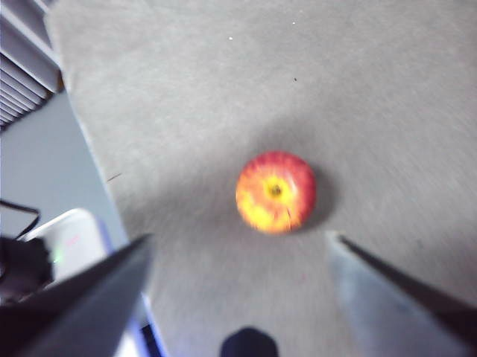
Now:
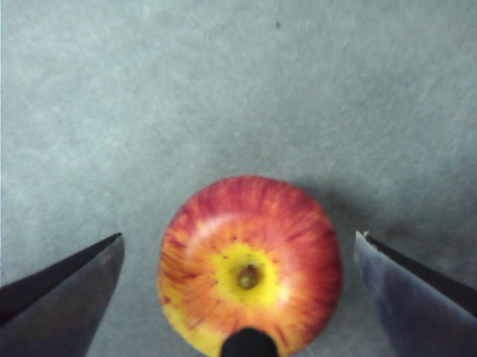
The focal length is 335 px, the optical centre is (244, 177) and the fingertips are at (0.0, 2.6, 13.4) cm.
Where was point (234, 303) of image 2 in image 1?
[270, 200]
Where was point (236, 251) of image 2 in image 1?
[272, 179]
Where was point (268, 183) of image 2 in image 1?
[287, 153]
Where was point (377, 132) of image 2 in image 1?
[343, 139]
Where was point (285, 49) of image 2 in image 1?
[299, 92]
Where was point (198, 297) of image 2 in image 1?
[256, 195]
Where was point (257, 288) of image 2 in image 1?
[279, 195]
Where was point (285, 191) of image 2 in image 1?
[293, 157]
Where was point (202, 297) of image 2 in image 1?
[257, 196]
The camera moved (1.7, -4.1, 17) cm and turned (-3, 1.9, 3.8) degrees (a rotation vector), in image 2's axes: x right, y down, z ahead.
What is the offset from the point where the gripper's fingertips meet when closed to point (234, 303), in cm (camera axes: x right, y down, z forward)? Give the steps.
Same point in image 1: (270, 200)
Lens distortion: small
Without the rotation = (270, 200) rotated by (3, -1.9, -3.8) degrees = (260, 181)
Disparity in y = 181 - 303 = -122 px
Pixels from centre = 181 - 177 = 4 px
Depth = (focal length * move down - pixels from centre * move ahead) / disparity = (335 * (-4.1) - 4 * 17) / (-122) = (-1373.5 - 68) / (-122) = -1441.5 / (-122) = 11.8 cm
Right of the camera = (x - centre x) * depth / focal length = (234 - 244) * 11.8 / 335 = -0.4 cm
Down from the camera = (y - centre y) * depth / focal length = (303 - 177) * 11.8 / 335 = 4.4 cm
From the fingertips = (right, down, depth) - fingertips = (-0.4, 4.4, 11.8) - (0.0, 2.6, 13.4) = (-0.4, 1.8, -1.6) cm
Between the fingers? maybe
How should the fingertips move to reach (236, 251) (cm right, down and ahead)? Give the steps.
Same point in image 1: (272, 179)
Lens distortion: small
Without the rotation = (272, 179) rotated by (3, -1.9, -3.8) degrees = (260, 160)
Disparity in y = 160 - 251 = -91 px
Pixels from centre = 160 - 177 = -17 px
Depth = (focal length * move down - pixels from centre * move ahead) / disparity = (335 * (-4.1) - (-17) * 17) / (-91) = (-1373.5 - (-289)) / (-91) = -1084.5 / (-91) = 11.9 cm
Right of the camera = (x - centre x) * depth / focal length = (236 - 244) * 11.9 / 335 = -0.3 cm
Down from the camera = (y - centre y) * depth / focal length = (251 - 177) * 11.9 / 335 = 2.6 cm
From the fingertips = (right, down, depth) - fingertips = (-0.3, 2.6, 11.9) - (0.0, 2.6, 13.4) = (-0.3, 0.0, -1.5) cm
Between the fingers? yes
